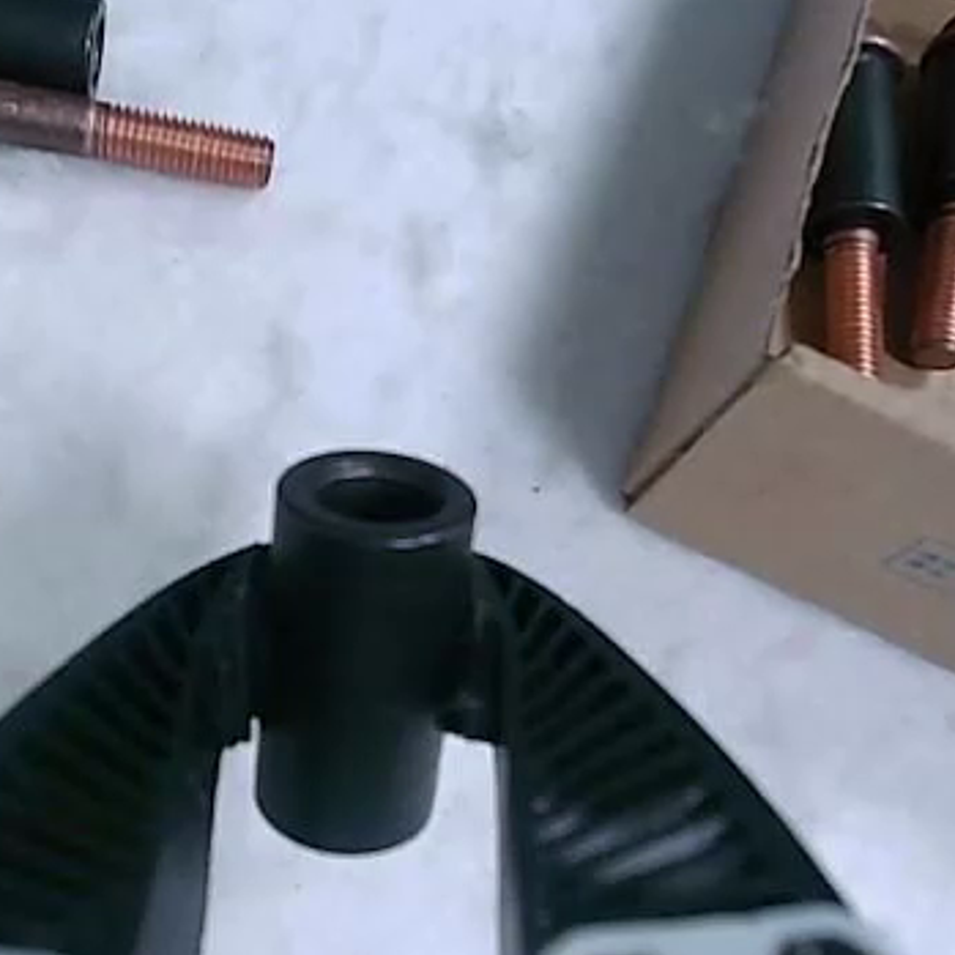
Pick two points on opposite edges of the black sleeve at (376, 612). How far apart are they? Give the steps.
Physical size ≈ 4.1 cm
Edges: (376, 452), (376, 852)
Size in pixels = 852 − 452 = 400 px
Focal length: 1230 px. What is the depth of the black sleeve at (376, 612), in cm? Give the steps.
Depth = focal length × physical size ÷ size in pixels = 1230 × 4.1 ÷ 400 = 12.6 cm
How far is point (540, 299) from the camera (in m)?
0.208
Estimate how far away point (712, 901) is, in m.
0.084
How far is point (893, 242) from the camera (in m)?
0.209
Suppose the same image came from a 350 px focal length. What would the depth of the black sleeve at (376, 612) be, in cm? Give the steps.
Depth = focal length × physical size ÷ size in pixels = 350 × 4.1 ÷ 400 = 3.6 cm
